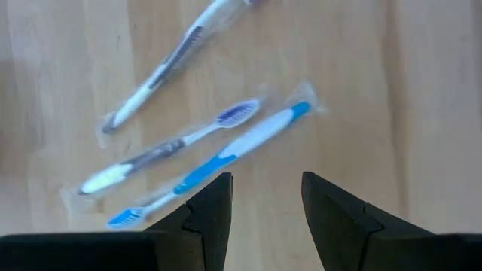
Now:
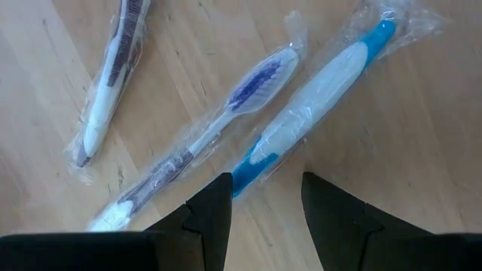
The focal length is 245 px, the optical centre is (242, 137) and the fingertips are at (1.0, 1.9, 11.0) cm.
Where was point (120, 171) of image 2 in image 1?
[129, 144]
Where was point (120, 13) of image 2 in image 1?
[173, 52]
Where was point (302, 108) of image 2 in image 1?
[255, 133]
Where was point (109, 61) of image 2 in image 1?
[155, 75]
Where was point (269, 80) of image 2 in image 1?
[242, 112]
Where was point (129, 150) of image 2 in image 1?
[142, 131]
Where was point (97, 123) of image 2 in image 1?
[131, 108]
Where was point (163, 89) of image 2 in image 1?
[179, 101]
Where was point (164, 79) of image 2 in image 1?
[183, 95]
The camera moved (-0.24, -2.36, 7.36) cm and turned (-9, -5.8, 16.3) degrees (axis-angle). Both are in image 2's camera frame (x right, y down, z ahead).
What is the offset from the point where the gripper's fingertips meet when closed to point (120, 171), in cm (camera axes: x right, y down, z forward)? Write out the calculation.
Same point in image 1: (129, 144)
Lens distortion: small
With the camera's turn undone = (129, 144) rotated by (9, 5.8, -16.3) degrees = (159, 133)
Parallax in x = 159 - 120 = 39 px
Pixels from centre = 159 - 242 = -83 px
Depth = (focal length * move right - pixels from centre * move ahead) / parallax = (245 * (-0.24) - (-83) * 7.36) / 39 = (-58.8 - (-610.88)) / 39 = 552.08 / 39 = 14.2 cm
Right of the camera = (x - centre x) * depth / focal length = (120 - 242) * 14.2 / 245 = -7.1 cm
Down from the camera = (y - centre y) * depth / focal length = (171 - 137) * 14.2 / 245 = 2.0 cm
From the fingertips = (right, down, depth) - fingertips = (-7.1, 2.0, 14.2) - (1.0, 1.9, 11.0) = (-8.1, 0.1, 3.2) cm
Between the fingers? no
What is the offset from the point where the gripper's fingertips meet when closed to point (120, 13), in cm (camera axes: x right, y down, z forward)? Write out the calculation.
Same point in image 1: (173, 52)
Lens distortion: small
With the camera's turn undone = (173, 52) rotated by (9, 5.8, -16.3) degrees = (168, 31)
Parallax in x = 168 - 120 = 48 px
Pixels from centre = 168 - 242 = -74 px
Depth = (focal length * move right - pixels from centre * move ahead) / parallax = (245 * (-0.24) - (-74) * 7.36) / 48 = (-58.8 - (-544.64)) / 48 = 485.84 / 48 = 10.1 cm
Right of the camera = (x - centre x) * depth / focal length = (120 - 242) * 10.1 / 245 = -5.0 cm
Down from the camera = (y - centre y) * depth / focal length = (13 - 137) * 10.1 / 245 = -5.1 cm
From the fingertips = (right, down, depth) - fingertips = (-5.0, -5.1, 10.1) - (1.0, 1.9, 11.0) = (-6.0, -7.0, -0.9) cm
Between the fingers? no
